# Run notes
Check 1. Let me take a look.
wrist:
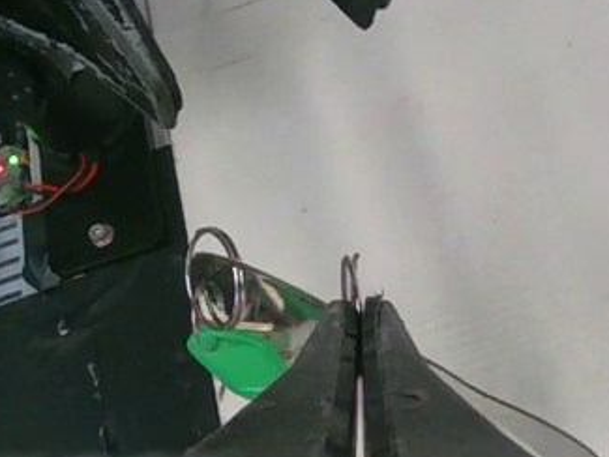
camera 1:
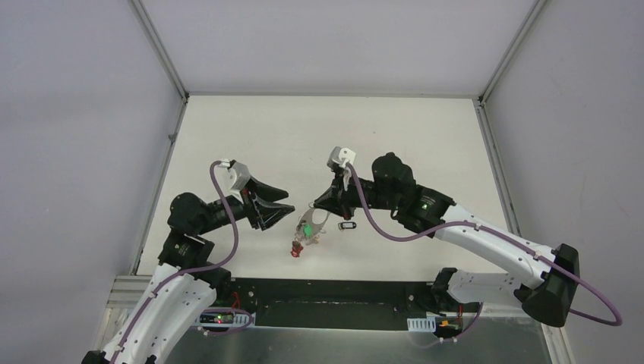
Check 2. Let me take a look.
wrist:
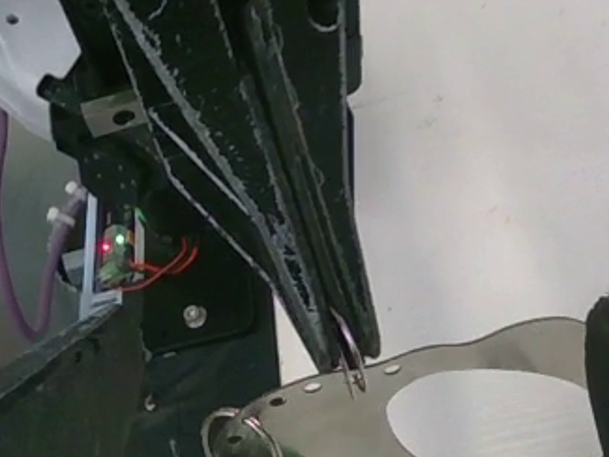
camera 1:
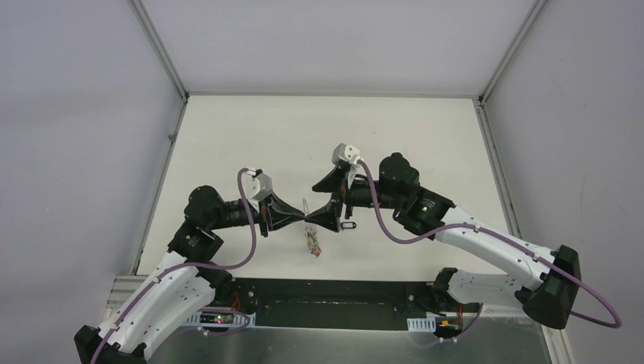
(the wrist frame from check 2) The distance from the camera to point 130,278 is 52.0 cm.
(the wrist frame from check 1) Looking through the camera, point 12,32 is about 38.2 cm away.
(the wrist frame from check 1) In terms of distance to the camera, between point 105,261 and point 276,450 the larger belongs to point 105,261.
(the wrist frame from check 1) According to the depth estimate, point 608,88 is 42.7 cm from the camera.
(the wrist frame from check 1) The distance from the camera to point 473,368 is 38.9 cm.
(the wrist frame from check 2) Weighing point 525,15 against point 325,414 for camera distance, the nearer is point 325,414.
